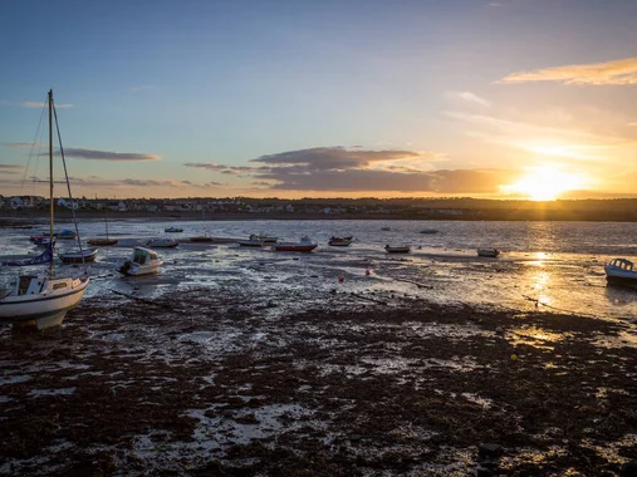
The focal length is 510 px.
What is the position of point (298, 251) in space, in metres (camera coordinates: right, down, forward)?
(-2.44, 1.61, 60.84)

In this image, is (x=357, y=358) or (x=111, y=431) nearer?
(x=111, y=431)

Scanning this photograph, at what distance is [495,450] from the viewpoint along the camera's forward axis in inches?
392

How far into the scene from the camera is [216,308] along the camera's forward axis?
24.6 m

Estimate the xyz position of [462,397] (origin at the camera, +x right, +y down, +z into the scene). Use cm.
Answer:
(362, 399, 1289)

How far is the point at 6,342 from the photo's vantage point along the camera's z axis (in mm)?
17161

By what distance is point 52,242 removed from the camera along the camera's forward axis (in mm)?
21285

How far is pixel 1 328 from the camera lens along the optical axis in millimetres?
18856

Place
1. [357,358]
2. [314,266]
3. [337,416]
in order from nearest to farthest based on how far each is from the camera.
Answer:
1. [337,416]
2. [357,358]
3. [314,266]

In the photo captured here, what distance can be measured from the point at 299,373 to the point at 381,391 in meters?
2.58

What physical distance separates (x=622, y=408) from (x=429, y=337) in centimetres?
781

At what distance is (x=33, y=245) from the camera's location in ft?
205

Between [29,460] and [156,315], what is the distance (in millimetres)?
13679

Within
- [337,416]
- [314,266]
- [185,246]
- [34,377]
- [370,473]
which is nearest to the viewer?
[370,473]

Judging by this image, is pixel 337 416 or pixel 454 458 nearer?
pixel 454 458

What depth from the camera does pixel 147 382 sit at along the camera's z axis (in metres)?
13.4

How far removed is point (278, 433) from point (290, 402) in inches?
69.6

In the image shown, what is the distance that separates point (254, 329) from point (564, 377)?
11.1 m

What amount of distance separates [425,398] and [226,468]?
5.68 meters

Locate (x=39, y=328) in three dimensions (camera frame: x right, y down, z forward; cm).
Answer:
(-1047, 338, 1855)

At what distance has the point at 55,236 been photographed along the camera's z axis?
2732 inches

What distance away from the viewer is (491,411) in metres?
12.0

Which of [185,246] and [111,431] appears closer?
[111,431]
